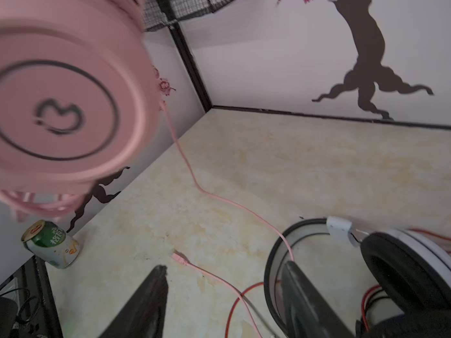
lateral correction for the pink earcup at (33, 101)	left
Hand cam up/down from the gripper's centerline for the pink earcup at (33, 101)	up
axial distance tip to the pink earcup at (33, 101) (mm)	38
